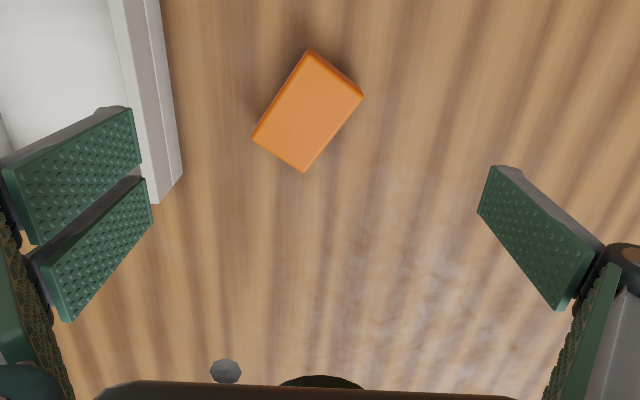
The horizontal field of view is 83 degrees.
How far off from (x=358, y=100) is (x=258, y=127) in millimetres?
89

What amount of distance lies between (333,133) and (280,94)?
56mm

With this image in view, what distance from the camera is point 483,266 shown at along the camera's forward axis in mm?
434

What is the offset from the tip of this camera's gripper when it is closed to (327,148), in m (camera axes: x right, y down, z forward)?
(0.010, -0.042, 0.186)

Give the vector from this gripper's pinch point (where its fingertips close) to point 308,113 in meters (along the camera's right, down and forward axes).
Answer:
(-0.008, -0.064, 0.133)

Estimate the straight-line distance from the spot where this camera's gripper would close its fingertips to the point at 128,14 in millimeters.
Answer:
192

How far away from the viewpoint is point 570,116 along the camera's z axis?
34.5cm

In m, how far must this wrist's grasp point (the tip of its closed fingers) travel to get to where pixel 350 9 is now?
0.197

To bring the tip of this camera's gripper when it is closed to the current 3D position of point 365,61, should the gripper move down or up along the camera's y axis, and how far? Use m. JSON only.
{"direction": "up", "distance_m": 0.113}

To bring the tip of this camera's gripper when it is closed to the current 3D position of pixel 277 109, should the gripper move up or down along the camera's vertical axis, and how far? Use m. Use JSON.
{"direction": "up", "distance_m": 0.067}

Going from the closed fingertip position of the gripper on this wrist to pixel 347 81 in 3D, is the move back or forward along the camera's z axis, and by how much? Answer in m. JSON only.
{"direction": "forward", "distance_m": 0.126}

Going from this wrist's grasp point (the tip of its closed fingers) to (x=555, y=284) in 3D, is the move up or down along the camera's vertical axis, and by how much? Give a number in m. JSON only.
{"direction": "down", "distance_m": 0.039}

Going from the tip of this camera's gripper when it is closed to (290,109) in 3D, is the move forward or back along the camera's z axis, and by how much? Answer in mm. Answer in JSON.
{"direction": "forward", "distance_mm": 132}

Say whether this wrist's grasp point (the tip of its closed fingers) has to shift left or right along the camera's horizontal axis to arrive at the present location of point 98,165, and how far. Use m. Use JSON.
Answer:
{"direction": "left", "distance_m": 0.082}

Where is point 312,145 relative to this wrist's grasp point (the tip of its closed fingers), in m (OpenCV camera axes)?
(-0.005, -0.039, 0.147)

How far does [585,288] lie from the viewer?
0.119 meters

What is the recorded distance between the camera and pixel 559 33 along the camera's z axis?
12.20 inches

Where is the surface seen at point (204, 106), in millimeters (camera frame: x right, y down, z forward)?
(-109, -88, 341)

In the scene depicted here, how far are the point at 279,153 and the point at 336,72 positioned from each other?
3.36 inches

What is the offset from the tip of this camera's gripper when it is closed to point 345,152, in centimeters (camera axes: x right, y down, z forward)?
(2.8, -3.8, 18.8)
